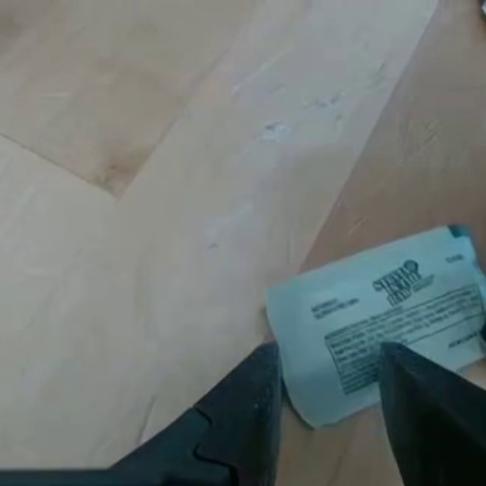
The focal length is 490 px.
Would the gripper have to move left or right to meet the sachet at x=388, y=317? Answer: Should be right.
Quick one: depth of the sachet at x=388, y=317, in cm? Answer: I'd say 10.8 centimetres.
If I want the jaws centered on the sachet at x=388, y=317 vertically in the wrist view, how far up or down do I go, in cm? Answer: About 0.9 centimetres up.
